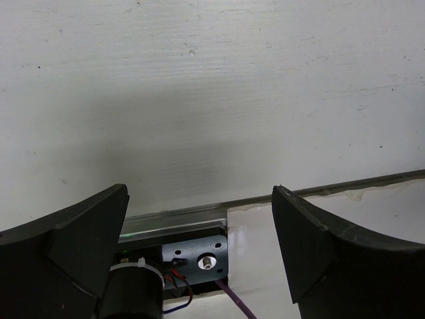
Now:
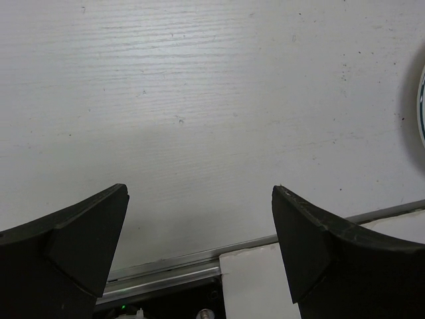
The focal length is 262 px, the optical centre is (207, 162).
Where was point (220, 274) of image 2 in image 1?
[226, 226]
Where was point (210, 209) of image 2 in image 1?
[223, 162]
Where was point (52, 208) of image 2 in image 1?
[36, 157]
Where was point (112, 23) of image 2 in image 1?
out of view
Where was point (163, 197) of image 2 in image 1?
[166, 148]
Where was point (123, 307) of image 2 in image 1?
[124, 251]
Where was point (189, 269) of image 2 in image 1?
[194, 219]
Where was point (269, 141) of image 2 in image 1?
[308, 85]
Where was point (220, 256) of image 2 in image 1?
[229, 210]
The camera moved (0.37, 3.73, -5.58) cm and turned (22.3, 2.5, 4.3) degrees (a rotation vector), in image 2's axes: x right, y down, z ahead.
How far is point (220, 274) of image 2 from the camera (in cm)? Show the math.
Match in image 1: (226, 226)
Lens distortion: small
With the camera's turn undone = (226, 226) rotated by (-22.3, -2.5, -4.3) degrees = (227, 350)
Disparity in y = 350 − 274 = 76 px
Pixels from centre = 350 − 162 = 188 px
Depth = (focal length × move down − pixels from centre × move ahead) / disparity = (262 × 3.73 − 188 × (-5.58)) / 76 = (977.26 − (-1049.04)) / 76 = 2026.3 / 76 = 26.7 cm
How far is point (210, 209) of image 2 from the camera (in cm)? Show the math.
Match in image 1: (223, 162)
Lens distortion: small
With the camera's turn undone = (223, 162) rotated by (-22.3, -2.5, -4.3) degrees = (216, 268)
Disparity in y = 268 − 209 = 59 px
Pixels from centre = 268 − 162 = 106 px
Depth = (focal length × move down − pixels from centre × move ahead) / disparity = (262 × 3.73 − 106 × (-5.58)) / 59 = (977.26 − (-591.48)) / 59 = 1568.74 / 59 = 26.6 cm
